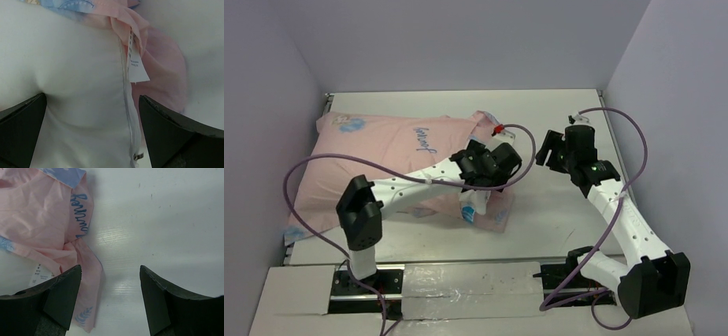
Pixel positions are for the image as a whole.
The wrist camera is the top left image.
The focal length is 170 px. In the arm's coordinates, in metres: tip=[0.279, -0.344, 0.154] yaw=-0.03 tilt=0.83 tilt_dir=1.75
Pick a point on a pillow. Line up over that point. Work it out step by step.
Pillow: pixel (69, 59)
Spot straight below the gripper: (91, 97)
Error right in the picture ≈ -0.017 m
Error up in the picture ≈ 0.034 m
Picture right, in the arm's axes = (cos(yaw), sin(yaw)) = (cos(-0.03), sin(-0.03)) = (1.000, -0.030)
Picture up, in the arm's axes = (-sin(yaw), cos(yaw)) = (0.030, 1.000)
Move = error right × picture right + error up × picture up = -0.017 × (1.000, -0.030) + 0.034 × (0.030, 1.000) = (-0.016, 0.035) m
Goal = tip + move = (0.279, -0.344) + (-0.016, 0.035) = (0.263, -0.309) m
Length of the move = √((-0.016)² + 0.035²) = 0.038 m
Lined up before moving (within 0.02 m)? 0.038 ≥ 0.02, so no
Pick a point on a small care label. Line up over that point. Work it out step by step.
Small care label: pixel (135, 64)
Spot straight below the gripper: (91, 97)
Error right in the picture ≈ 0.037 m
Error up in the picture ≈ 0.030 m
Picture right, in the arm's axes = (cos(yaw), sin(yaw)) = (cos(-0.03), sin(-0.03)) = (1.000, -0.030)
Picture up, in the arm's axes = (-sin(yaw), cos(yaw)) = (0.030, 1.000)
Move = error right × picture right + error up × picture up = 0.037 × (1.000, -0.030) + 0.030 × (0.030, 1.000) = (0.038, 0.029) m
Goal = tip + move = (0.279, -0.344) + (0.038, 0.029) = (0.317, -0.315) m
Length of the move = √(0.038² + 0.029²) = 0.048 m
Lined up before moving (within 0.02 m)? 0.048 ≥ 0.02, so no
